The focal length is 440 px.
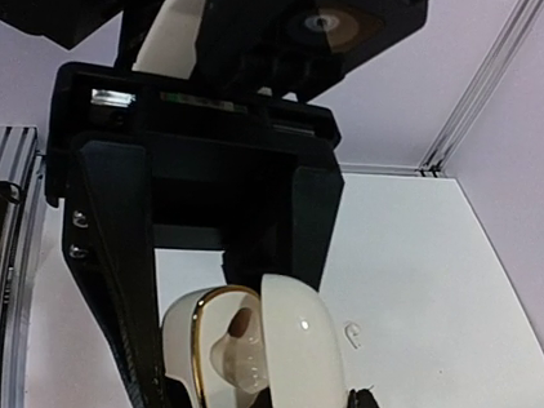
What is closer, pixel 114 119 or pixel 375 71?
pixel 114 119

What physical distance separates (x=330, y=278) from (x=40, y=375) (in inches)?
14.91

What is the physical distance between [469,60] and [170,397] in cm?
73.9

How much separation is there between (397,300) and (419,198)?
8.92 inches

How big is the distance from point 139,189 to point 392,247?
22.62 inches

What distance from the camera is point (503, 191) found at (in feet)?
2.218

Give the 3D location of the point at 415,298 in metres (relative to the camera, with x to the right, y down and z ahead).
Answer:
(0.200, 0.135, 0.587)

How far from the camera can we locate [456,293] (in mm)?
611

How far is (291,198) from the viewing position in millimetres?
134

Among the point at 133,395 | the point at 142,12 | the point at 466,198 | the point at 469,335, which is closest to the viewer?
the point at 133,395

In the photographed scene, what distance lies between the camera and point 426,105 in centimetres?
74.1

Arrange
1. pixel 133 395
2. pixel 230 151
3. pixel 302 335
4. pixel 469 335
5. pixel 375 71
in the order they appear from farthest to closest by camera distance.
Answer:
pixel 375 71
pixel 469 335
pixel 230 151
pixel 133 395
pixel 302 335

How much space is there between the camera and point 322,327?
0.296 ft

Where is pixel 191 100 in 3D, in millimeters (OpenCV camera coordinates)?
(-25, -32, 133)

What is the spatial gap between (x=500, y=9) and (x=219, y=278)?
1.963 ft

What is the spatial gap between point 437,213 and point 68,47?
0.658 meters

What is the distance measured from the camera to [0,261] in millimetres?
466

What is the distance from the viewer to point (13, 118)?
60.6 centimetres

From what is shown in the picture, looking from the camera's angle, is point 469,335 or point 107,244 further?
point 469,335

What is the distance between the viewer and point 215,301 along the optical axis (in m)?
0.097

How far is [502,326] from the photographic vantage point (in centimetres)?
58.4

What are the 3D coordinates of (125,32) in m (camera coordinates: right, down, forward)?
(-0.068, -0.077, 0.184)

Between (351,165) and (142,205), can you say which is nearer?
(142,205)
